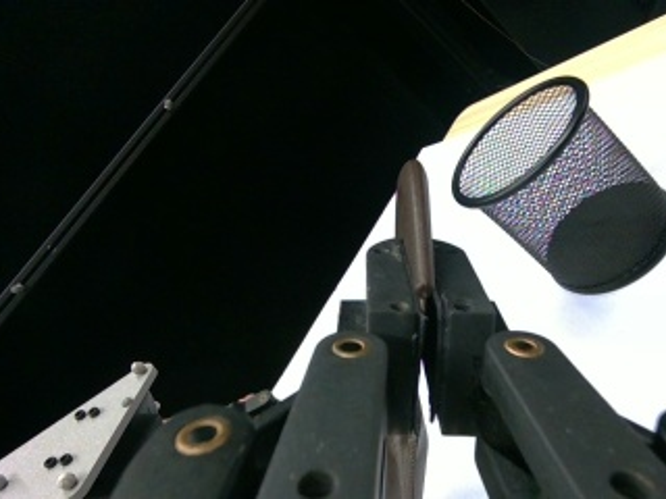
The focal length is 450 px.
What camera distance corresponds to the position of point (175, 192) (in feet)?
3.91

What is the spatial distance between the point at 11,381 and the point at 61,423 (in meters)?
1.09

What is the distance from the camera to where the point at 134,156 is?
1.13m

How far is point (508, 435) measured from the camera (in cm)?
6.9

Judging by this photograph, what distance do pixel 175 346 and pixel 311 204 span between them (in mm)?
534

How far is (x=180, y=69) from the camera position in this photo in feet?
3.86

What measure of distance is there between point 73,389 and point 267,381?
0.47 metres

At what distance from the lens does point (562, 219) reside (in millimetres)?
225

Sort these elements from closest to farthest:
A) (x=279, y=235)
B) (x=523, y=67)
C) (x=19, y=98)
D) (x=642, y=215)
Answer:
(x=642, y=215)
(x=19, y=98)
(x=279, y=235)
(x=523, y=67)

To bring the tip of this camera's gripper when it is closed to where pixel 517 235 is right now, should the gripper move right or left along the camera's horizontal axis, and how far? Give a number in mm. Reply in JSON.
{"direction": "right", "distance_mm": 86}

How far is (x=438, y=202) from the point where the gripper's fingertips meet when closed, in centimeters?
40.9

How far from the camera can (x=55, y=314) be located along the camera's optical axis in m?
1.10

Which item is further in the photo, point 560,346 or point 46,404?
point 46,404

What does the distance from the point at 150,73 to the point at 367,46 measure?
656 millimetres

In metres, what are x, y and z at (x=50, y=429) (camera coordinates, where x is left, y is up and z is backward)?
(0.118, -0.076, -0.202)

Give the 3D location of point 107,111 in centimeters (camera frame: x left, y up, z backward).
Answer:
(53.0, 32.8, -111.6)

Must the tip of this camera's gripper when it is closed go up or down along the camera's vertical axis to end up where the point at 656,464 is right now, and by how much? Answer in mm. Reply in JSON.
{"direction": "down", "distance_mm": 17}

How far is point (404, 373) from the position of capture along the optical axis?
3.15 inches

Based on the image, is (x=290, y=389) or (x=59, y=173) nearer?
(x=290, y=389)

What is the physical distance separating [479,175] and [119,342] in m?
1.11

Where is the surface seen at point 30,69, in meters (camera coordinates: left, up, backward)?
(0.666, 0.399, -1.058)

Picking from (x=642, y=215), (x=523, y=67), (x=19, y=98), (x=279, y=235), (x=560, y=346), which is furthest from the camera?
(x=523, y=67)

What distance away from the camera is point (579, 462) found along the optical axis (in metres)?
0.05

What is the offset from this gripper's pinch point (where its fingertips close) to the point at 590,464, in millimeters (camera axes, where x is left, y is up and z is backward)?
(-9, -17, 65)

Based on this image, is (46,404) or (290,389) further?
(46,404)

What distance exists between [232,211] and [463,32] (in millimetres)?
902

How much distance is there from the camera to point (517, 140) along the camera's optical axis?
276 mm
